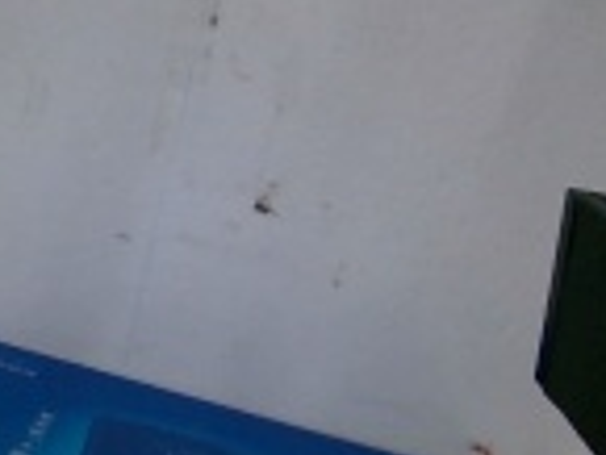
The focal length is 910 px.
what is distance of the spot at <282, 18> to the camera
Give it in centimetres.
35.4 cm.

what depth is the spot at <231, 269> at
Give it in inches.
14.6 in.

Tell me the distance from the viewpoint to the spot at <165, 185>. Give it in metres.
0.363 m.

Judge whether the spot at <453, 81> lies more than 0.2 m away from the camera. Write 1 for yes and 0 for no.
1

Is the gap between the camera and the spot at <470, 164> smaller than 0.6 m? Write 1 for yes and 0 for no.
1

